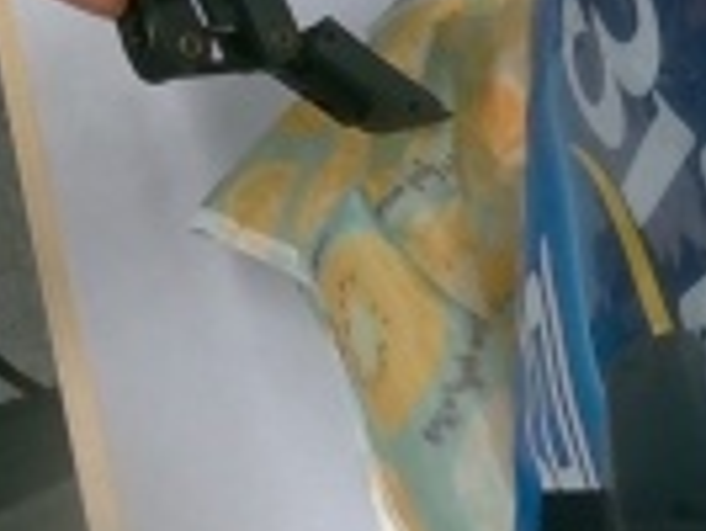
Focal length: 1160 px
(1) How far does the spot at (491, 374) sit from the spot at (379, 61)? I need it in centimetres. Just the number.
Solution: 8.6
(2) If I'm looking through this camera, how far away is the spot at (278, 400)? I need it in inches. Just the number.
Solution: 16.0
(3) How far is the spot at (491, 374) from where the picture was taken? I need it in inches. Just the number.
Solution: 10.1
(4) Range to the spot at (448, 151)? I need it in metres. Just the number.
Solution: 0.295
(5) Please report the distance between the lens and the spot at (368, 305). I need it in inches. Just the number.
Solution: 10.8
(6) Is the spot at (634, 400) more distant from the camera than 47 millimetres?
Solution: Yep.
